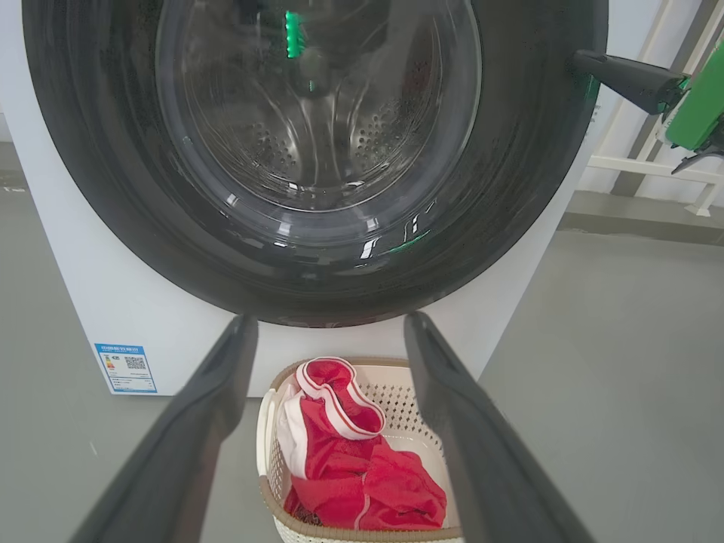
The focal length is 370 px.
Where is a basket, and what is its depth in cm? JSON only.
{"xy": [385, 381], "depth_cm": 53.5}
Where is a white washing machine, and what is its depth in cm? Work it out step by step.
Location: (304, 159)
Edge pixels: (34, 197), (569, 197)
Apparent size = 569 - 34 = 535 px
True size ≈ 57.9 cm
Distance from the camera = focal length · true size / apparent size = 370 · 57.9 / 535 = 40.0 cm
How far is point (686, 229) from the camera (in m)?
1.29
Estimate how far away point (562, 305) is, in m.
0.90
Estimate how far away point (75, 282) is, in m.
0.44
